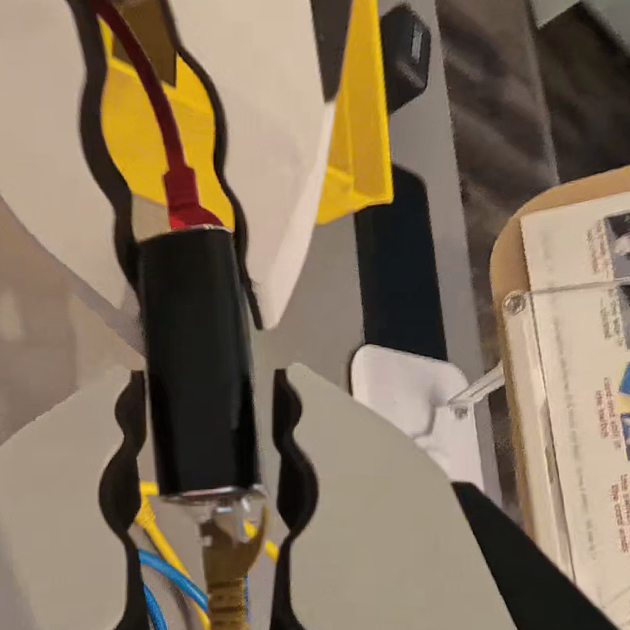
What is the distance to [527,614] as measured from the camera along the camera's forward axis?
2.91 inches

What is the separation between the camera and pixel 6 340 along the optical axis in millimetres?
301

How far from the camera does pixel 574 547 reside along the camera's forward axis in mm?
351

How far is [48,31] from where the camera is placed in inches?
4.76

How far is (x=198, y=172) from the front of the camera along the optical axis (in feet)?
1.276

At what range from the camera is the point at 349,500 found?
90 millimetres
